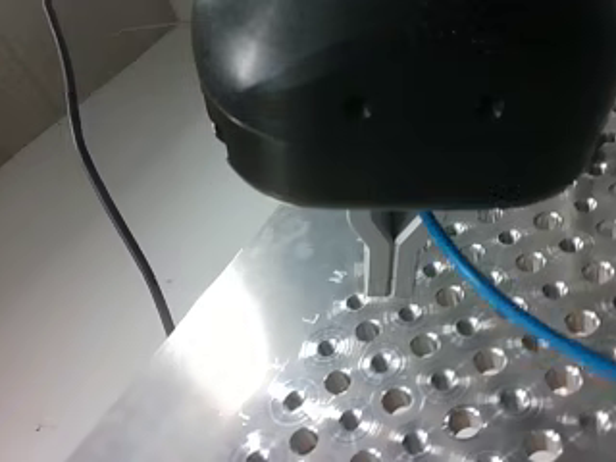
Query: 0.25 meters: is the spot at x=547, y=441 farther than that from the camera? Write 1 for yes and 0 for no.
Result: 0
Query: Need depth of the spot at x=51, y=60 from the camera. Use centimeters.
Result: 233.0 centimeters
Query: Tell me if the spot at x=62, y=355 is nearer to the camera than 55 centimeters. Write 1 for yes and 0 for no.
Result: 0
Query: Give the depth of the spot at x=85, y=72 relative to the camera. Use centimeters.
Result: 244.8 centimeters
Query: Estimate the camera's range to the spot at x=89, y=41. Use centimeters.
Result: 243.1 centimeters
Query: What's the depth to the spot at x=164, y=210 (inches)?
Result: 64.0 inches
